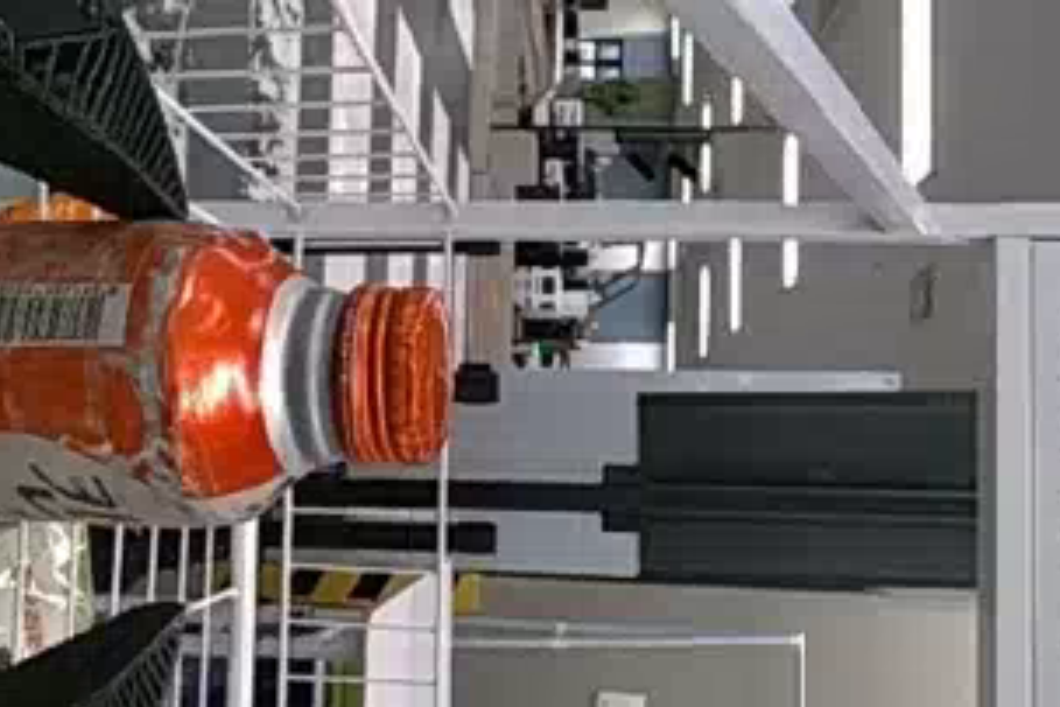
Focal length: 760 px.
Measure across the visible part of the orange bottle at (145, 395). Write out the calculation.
True size ≈ 5.6 cm
Endpoints: (142, 519), (151, 225)
Apparent size = √((151 − 142)² + (519 − 225)²) = 294 px
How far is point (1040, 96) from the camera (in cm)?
269.6
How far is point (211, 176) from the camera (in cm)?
156.3
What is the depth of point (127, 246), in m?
0.140
